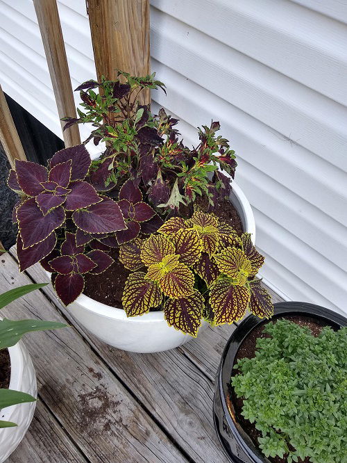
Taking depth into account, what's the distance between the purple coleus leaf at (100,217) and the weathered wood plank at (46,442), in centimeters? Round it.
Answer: 45 cm
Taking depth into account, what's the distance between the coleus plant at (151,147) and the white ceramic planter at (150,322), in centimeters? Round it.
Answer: 30 cm
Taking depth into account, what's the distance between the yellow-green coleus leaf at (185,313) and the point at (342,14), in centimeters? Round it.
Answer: 53 cm
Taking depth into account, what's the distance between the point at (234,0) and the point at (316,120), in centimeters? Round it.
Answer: 25 cm
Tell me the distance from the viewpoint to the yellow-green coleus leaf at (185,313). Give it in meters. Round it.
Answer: 0.91 m
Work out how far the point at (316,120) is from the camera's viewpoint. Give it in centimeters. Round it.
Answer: 100 cm
